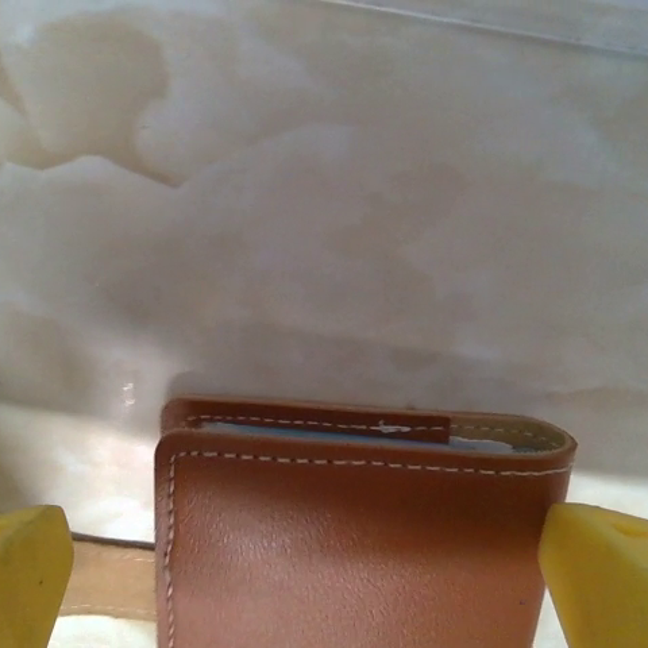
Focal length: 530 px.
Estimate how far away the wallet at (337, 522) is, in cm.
9.5
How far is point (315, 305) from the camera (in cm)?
10.2
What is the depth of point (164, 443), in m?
0.09
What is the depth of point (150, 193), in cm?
9.9
